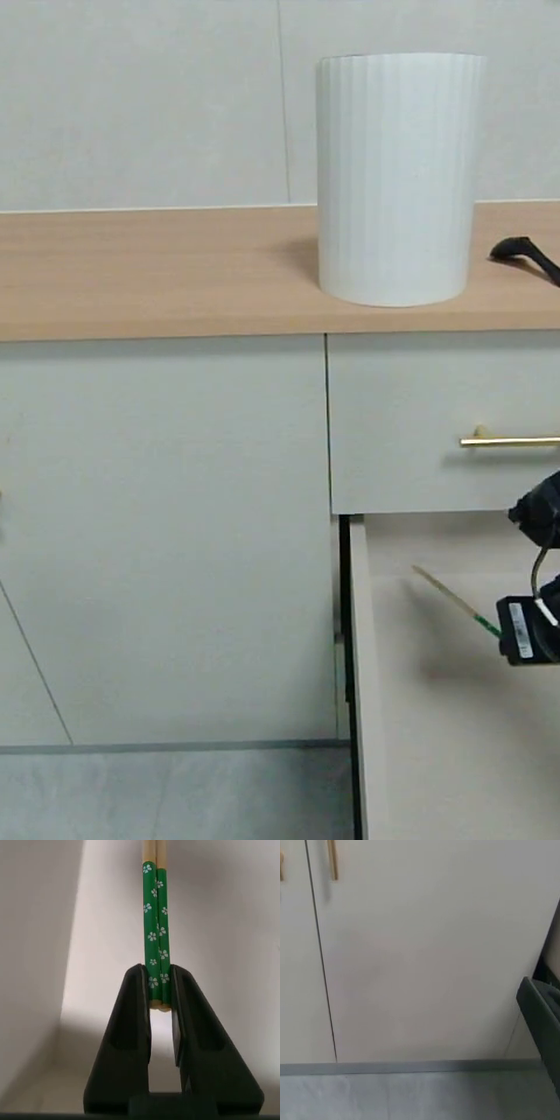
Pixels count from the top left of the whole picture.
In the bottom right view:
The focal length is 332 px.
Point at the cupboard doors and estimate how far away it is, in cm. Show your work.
Pixel: (353, 931)
Edges: (322, 940), (543, 940)
Apparent size = 543 - 322 = 221 px
Physical size ≈ 38.4 cm
Depth = focal length · physical size / apparent size = 332 · 38.4 / 221 = 57.7 cm
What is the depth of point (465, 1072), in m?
0.865
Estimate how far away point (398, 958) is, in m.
0.591
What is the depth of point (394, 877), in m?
0.497
